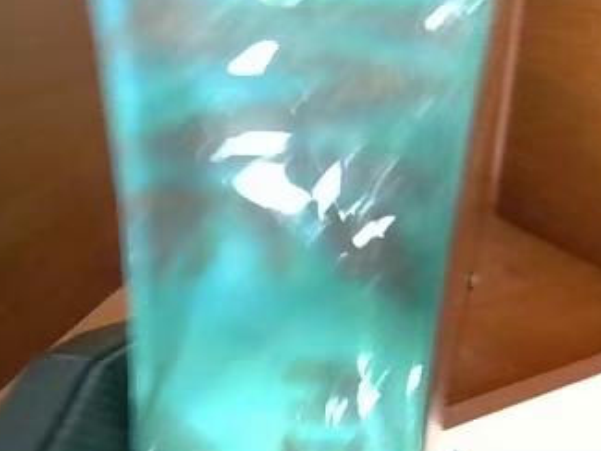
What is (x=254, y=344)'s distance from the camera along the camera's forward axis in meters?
0.072

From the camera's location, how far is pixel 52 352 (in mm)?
82

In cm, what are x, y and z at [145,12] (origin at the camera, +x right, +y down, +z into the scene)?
(-1.4, -1.9, 6.9)

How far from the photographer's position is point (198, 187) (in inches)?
2.77

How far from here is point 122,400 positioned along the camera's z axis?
0.264 feet

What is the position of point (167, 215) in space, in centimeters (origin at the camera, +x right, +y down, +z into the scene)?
(-1.3, -0.1, 7.1)

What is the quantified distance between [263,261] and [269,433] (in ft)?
0.061

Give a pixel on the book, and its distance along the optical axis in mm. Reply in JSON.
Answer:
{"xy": [293, 254], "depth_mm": 71}

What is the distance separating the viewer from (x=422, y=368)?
0.078m

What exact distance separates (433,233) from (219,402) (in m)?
0.028

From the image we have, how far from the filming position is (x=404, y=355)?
0.252 ft

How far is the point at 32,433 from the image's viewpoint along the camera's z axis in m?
0.068

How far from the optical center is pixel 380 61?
69 mm

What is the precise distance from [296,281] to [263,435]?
17mm
